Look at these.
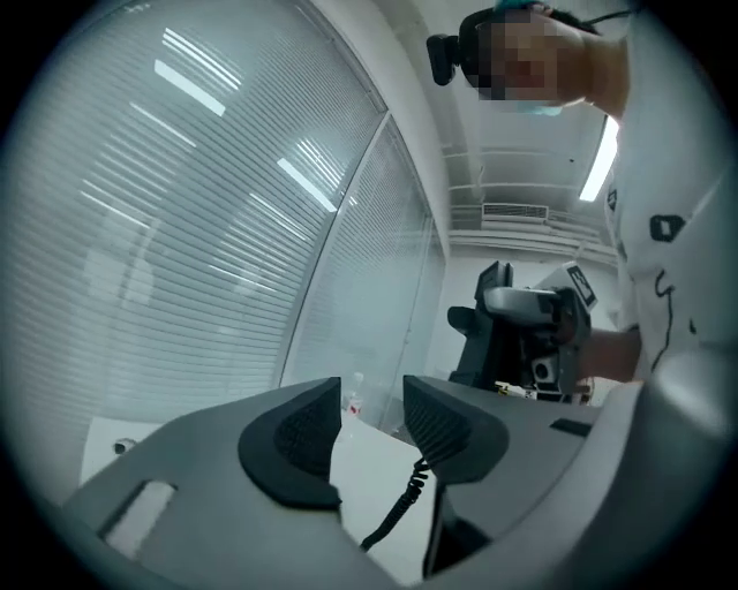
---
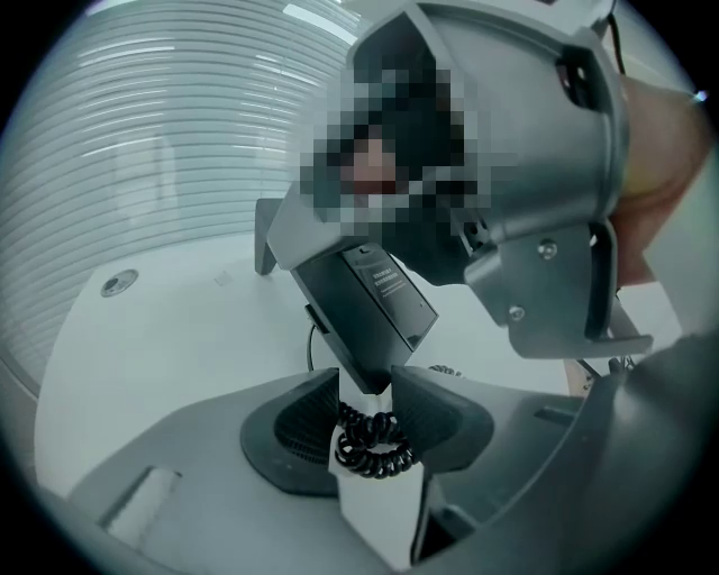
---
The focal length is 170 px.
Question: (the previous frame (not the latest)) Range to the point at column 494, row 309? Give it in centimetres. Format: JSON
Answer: {"answer_cm": 12.6}

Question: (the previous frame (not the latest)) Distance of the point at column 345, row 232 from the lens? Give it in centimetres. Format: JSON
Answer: {"answer_cm": 68.6}

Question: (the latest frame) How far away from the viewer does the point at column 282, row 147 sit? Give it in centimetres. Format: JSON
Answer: {"answer_cm": 28.0}

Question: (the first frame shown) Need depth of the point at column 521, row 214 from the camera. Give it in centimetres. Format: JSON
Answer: {"answer_cm": 169.3}

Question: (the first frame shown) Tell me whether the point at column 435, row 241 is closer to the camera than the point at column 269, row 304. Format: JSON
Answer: {"answer": false}

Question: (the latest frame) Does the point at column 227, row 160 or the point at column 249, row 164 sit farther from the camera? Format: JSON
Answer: {"answer": "point at column 249, row 164"}

